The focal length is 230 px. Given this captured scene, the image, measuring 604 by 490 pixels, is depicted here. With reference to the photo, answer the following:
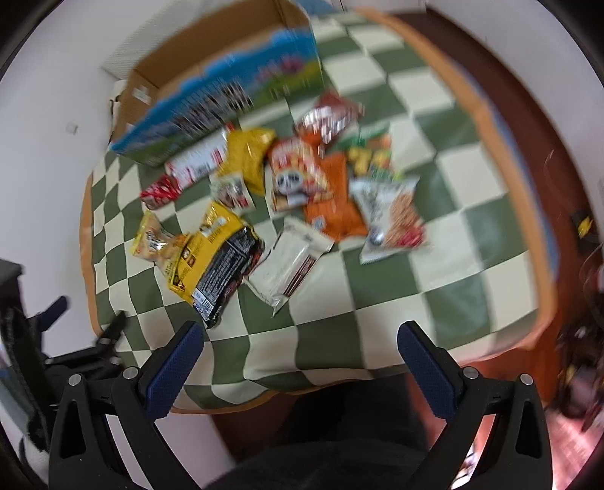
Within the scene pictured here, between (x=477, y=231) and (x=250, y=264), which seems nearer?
(x=477, y=231)

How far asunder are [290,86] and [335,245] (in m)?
0.247

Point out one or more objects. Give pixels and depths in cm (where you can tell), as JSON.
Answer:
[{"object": "mustard yellow bag", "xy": [247, 158], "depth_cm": 30.7}, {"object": "yellow pack", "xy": [205, 248], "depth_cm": 32.2}, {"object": "orange bag", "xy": [332, 203], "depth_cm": 27.9}, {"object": "black pack", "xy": [230, 274], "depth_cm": 31.3}, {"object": "open cardboard box", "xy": [212, 49]}, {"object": "small yellow bag", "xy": [152, 241], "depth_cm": 33.0}]

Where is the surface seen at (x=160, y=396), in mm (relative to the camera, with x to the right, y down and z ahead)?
(-54, 55, 65)

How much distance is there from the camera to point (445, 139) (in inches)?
9.33

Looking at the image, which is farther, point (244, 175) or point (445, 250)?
point (244, 175)

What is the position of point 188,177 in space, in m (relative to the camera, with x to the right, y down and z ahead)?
(-0.189, -0.128, 0.348)

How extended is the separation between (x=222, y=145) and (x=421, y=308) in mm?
360

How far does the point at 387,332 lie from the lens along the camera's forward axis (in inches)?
9.37

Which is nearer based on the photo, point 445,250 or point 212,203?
point 445,250

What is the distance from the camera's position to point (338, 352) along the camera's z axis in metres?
0.250

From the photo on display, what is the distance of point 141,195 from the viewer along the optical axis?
34.1 centimetres

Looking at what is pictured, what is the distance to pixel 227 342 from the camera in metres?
0.318

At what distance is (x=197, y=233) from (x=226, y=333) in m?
0.157

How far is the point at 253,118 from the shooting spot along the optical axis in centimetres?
31.3

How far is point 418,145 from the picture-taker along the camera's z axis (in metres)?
0.250

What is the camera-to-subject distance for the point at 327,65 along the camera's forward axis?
28.8cm

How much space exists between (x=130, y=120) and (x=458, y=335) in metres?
0.619
